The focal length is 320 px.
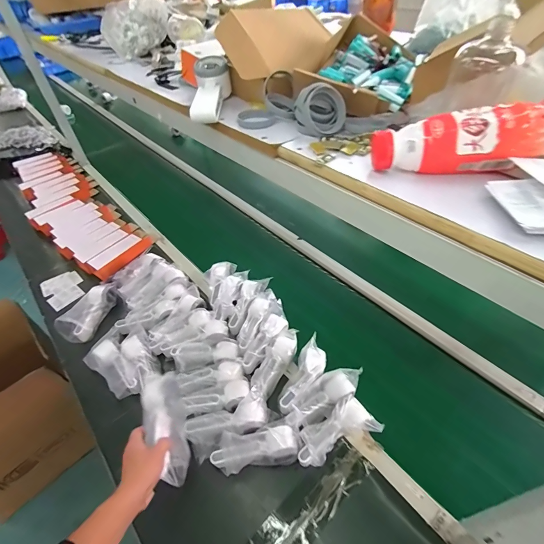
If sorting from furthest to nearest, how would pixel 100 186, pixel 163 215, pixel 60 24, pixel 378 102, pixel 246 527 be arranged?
pixel 163 215, pixel 100 186, pixel 60 24, pixel 246 527, pixel 378 102

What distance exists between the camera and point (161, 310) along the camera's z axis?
884mm

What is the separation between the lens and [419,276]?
114.0 centimetres

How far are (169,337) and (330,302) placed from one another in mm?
561

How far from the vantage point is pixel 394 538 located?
20.75 inches

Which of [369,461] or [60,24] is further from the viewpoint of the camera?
[60,24]

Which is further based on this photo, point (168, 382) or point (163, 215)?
point (163, 215)

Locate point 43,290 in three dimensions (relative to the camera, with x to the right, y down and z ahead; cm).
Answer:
(-72.5, 5.9, 101.6)

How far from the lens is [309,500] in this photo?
594mm

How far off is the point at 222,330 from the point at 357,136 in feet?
1.875

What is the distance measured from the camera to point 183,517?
24.21 inches

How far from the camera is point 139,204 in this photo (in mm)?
2051

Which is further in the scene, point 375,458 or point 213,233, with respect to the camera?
point 213,233

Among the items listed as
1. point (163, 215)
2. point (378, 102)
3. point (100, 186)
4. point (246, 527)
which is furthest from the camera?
point (163, 215)

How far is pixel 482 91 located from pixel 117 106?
8.435 ft

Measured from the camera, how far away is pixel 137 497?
18.80 inches

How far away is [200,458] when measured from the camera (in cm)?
66.5

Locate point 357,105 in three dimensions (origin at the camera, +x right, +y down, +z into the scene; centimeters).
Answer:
(11.6, -22.7, 43.6)

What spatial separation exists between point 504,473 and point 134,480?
0.546m

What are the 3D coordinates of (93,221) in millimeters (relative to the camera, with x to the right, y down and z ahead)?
(-664, -189, 1193)

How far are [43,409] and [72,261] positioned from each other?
51.2cm

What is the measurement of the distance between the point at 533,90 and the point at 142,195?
2.037 metres

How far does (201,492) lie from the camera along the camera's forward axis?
640 millimetres
